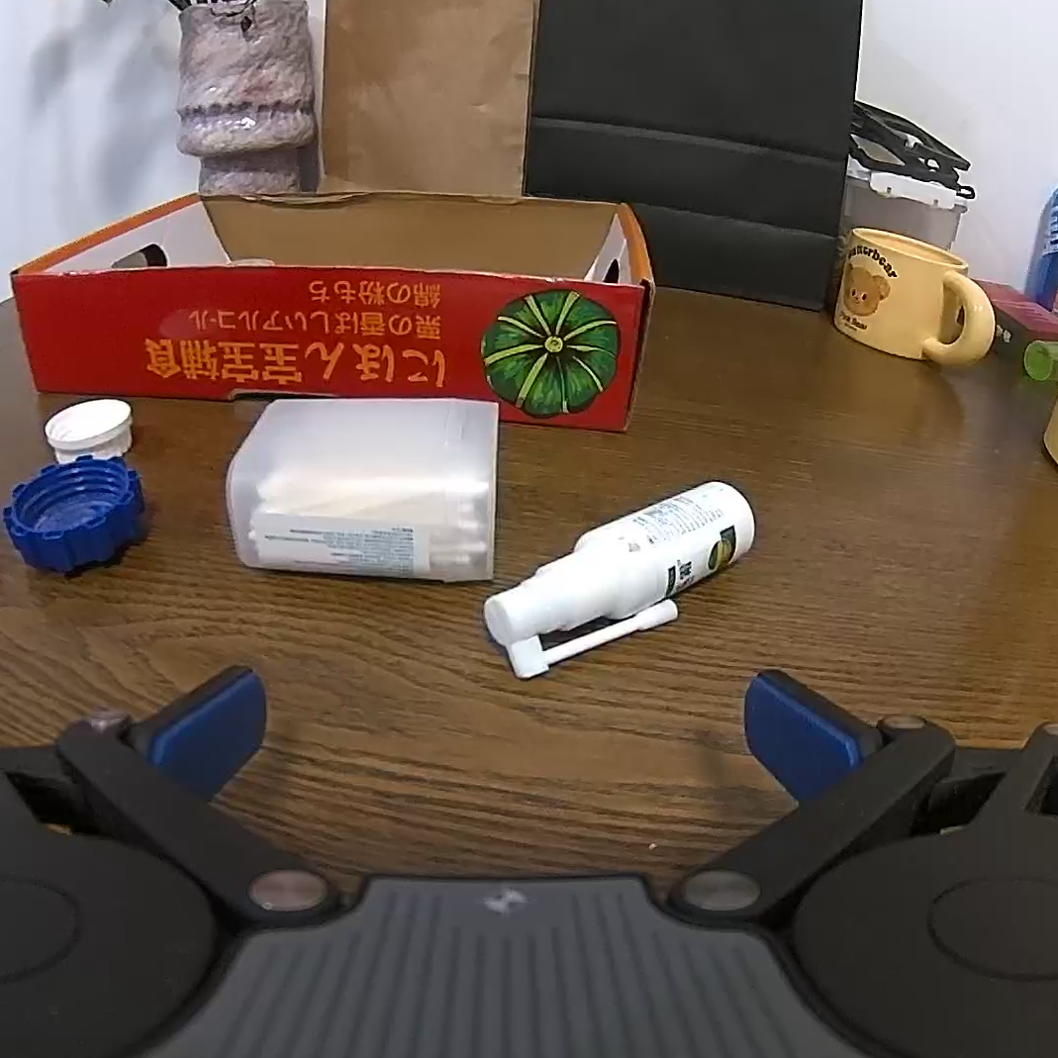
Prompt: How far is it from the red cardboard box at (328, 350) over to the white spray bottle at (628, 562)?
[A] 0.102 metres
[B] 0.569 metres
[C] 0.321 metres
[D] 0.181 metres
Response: D

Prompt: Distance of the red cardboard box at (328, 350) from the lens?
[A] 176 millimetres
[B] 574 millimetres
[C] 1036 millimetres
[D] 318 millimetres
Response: D

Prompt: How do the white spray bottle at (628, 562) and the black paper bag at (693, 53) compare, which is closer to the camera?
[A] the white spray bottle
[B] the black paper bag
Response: A

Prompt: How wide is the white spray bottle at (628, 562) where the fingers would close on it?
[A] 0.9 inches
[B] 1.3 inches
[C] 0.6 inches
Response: B

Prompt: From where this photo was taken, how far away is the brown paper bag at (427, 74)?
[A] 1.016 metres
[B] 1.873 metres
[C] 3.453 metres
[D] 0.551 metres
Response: D

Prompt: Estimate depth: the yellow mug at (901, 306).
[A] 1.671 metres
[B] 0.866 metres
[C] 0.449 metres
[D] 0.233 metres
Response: C

